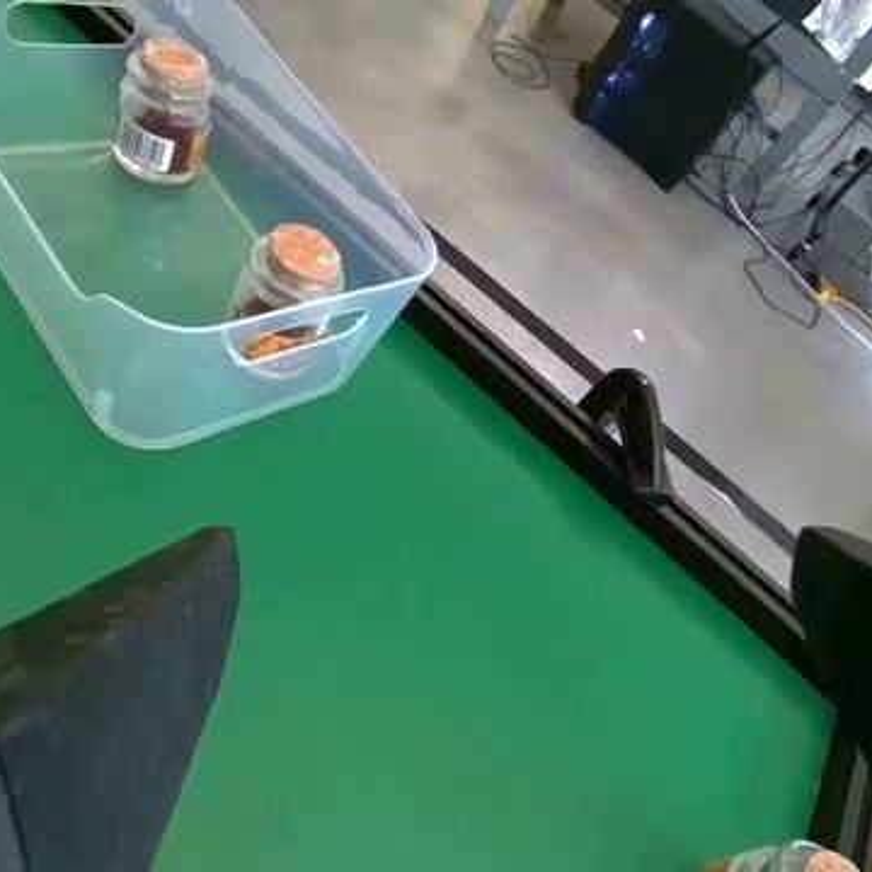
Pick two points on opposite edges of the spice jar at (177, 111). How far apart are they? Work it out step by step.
Real span ≈ 4.3 cm
Endpoints: (119, 105), (210, 115)
Span in pixels = √((210 - 119)² + (115 - 105)²) = 92 px
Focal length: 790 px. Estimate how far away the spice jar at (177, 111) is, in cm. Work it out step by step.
Depth = focal length × real span / span in pixels = 790 × 4.3 / 92 = 36.9 cm
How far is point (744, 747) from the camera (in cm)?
34.5
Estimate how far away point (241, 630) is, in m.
0.28
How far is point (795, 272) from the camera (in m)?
2.65
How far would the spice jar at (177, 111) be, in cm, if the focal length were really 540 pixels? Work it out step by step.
Depth = focal length × real span / span in pixels = 540 × 4.3 / 92 = 25.2 cm
